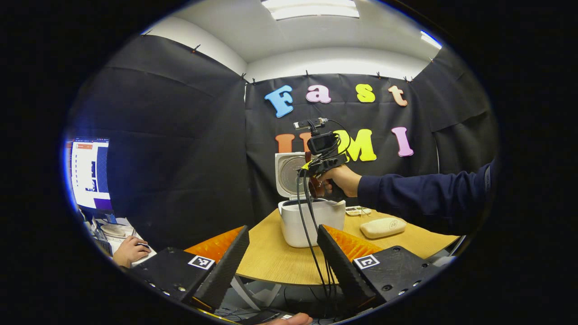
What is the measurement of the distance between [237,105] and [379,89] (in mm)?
1361

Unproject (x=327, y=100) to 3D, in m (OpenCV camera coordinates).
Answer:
(0.341, -0.630, 1.117)

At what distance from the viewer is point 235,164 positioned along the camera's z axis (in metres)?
1.043

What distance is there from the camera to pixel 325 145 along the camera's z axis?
0.389 meters

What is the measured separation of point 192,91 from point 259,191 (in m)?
0.989

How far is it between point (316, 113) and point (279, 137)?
0.394m

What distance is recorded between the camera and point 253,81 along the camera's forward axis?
4.147 ft

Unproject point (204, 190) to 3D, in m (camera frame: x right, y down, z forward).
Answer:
(-0.518, 0.186, 0.767)

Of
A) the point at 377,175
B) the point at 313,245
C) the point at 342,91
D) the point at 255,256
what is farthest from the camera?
the point at 342,91

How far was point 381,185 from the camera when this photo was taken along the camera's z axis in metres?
0.246

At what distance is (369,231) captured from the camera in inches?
16.17

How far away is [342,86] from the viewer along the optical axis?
3.578 ft

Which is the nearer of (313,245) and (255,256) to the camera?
(255,256)

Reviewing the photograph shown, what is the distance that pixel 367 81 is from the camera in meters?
1.043

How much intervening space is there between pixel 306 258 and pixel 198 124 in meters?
0.957

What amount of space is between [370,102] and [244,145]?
1215mm

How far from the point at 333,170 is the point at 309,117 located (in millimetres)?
919

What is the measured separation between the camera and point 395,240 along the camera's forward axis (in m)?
0.326

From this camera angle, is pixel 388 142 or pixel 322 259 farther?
pixel 388 142

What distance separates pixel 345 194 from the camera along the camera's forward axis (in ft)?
1.105

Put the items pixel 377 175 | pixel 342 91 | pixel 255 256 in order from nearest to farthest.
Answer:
pixel 255 256, pixel 377 175, pixel 342 91

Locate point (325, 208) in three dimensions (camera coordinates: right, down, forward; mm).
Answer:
(113, 152, 402)

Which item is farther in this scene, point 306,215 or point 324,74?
point 324,74
